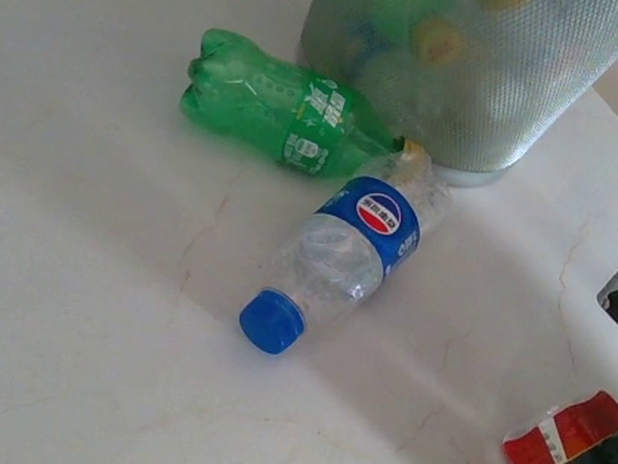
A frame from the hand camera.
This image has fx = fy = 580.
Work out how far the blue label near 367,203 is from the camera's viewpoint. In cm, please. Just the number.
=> 32.3
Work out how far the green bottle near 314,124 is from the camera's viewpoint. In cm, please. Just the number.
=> 35.8
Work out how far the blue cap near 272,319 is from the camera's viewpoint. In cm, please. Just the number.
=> 28.8
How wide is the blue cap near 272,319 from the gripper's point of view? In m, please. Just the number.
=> 0.029
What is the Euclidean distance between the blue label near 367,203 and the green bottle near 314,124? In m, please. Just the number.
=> 0.072
